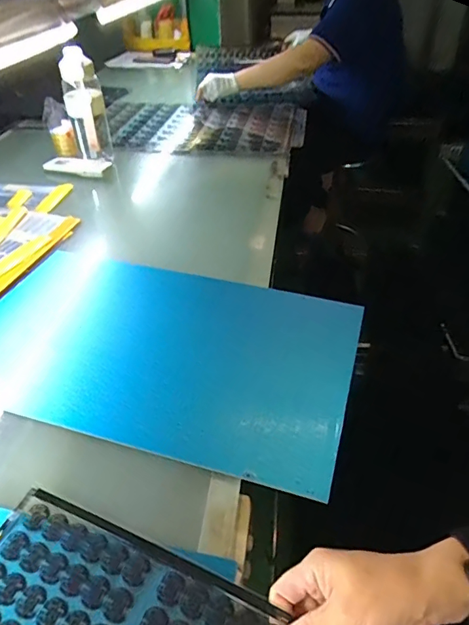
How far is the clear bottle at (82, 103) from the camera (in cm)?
95.2
